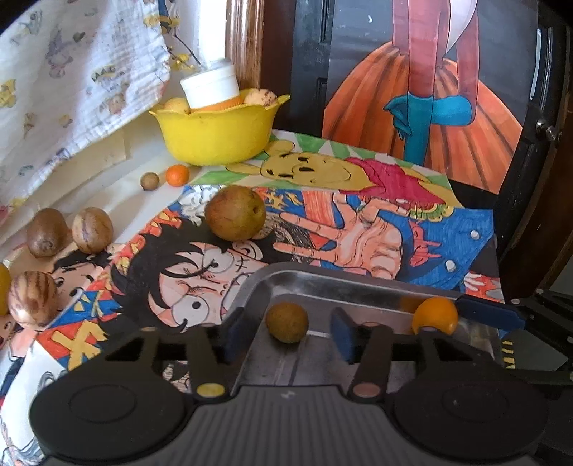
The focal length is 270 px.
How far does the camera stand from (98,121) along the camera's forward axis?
0.254m

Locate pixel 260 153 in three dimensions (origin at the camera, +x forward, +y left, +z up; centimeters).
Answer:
(43.6, 5.0, 16.3)

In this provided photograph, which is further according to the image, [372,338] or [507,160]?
[507,160]

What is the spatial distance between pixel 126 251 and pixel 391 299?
0.813 feet

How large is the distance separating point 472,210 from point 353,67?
53.2 centimetres

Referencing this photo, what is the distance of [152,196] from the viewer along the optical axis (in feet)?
1.035

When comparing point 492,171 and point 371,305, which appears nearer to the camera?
point 371,305

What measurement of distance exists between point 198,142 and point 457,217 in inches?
13.30

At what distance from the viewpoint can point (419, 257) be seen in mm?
230

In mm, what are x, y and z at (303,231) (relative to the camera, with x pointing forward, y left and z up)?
(264, -14, 18)

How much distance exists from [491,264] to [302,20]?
0.695 meters

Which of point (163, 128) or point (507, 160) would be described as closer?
point (163, 128)

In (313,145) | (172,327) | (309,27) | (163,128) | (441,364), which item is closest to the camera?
(441,364)

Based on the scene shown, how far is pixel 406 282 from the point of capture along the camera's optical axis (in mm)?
203

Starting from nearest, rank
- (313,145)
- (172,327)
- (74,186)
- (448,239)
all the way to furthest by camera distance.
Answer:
(172,327) < (448,239) < (74,186) < (313,145)

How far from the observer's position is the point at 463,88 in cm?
49.9

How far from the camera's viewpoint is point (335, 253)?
244 mm

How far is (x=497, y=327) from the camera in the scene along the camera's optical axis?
13.4 centimetres

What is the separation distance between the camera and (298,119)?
2.258 ft

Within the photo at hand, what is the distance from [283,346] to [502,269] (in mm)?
986

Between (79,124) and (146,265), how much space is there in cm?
22.0

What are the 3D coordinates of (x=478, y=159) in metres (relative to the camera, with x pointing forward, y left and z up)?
(0.605, -0.561, 0.264)

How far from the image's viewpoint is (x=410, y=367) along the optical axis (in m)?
0.153
